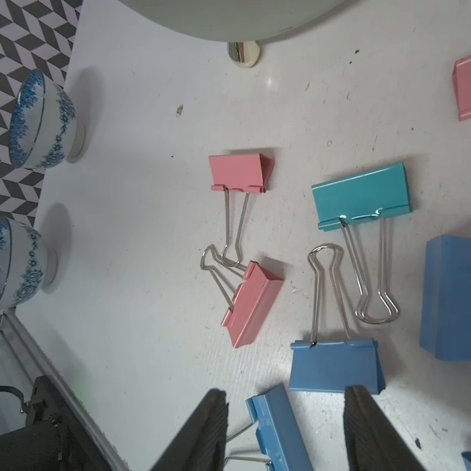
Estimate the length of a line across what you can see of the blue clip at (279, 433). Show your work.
Actual size ≈ 2.5 cm
Opposite edges: (257, 441), (297, 427)
Apparent size = √((297 - 257)² + (441 - 427)²) = 42 px
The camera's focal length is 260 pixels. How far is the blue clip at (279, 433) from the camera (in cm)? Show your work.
Depth = focal length · actual size / apparent size = 260 · 2.5 / 42 = 15.5 cm
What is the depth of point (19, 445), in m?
0.267
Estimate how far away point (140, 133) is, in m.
0.277
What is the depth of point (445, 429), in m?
0.120
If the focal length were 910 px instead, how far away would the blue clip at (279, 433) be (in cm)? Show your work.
Depth = focal length · actual size / apparent size = 910 · 2.5 / 42 = 54.2 cm
